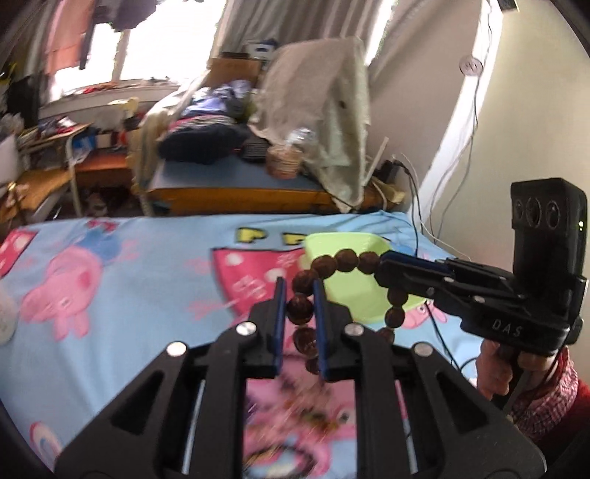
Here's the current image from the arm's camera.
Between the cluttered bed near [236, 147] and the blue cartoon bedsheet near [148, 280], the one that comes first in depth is the blue cartoon bedsheet.
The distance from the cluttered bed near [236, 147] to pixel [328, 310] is 0.60 m.
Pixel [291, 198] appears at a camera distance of 0.52 m.
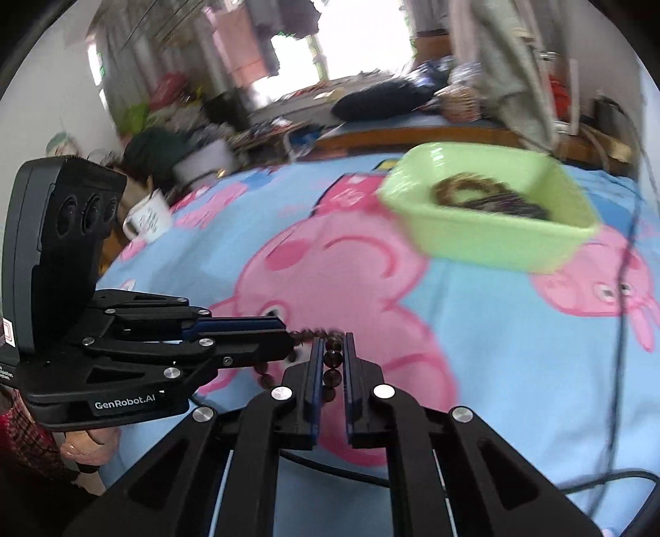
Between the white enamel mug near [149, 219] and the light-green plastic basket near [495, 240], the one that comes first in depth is the light-green plastic basket.
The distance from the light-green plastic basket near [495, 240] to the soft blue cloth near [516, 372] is 0.08 m.
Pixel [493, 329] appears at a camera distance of 0.13 m.
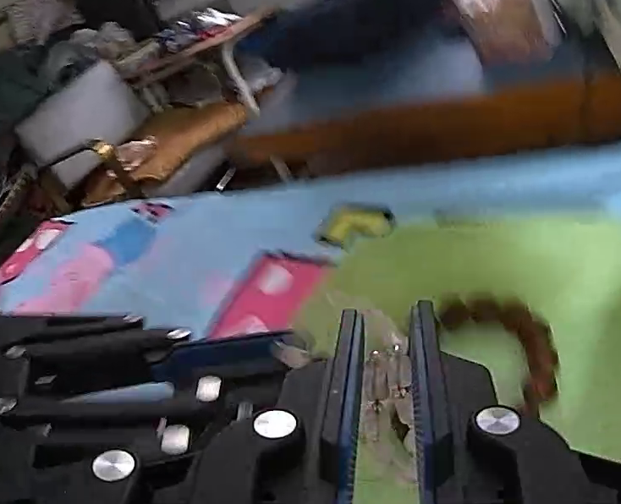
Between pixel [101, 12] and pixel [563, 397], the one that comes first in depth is pixel [563, 397].
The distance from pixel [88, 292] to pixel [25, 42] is 2.12 m.
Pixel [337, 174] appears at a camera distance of 0.50 m.
